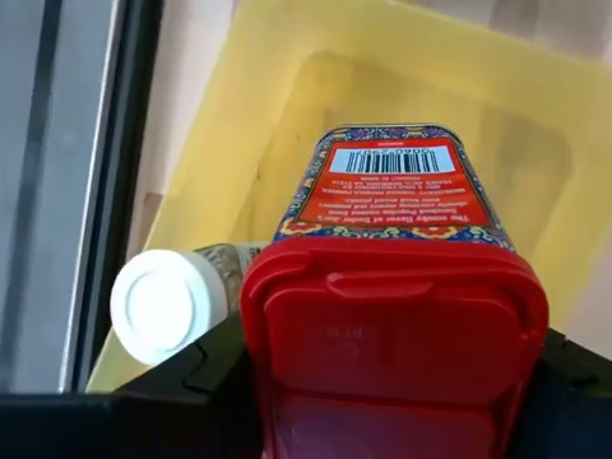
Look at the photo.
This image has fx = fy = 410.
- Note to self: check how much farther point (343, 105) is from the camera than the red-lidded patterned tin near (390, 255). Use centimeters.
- Around 18.9 centimeters deeper.
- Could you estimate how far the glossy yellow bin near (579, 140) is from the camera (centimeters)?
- 20.9 centimeters or so.
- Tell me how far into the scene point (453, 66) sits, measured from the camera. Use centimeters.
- The depth is 22.9 centimeters.
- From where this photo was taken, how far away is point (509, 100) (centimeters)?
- 22.0 centimeters, roughly.
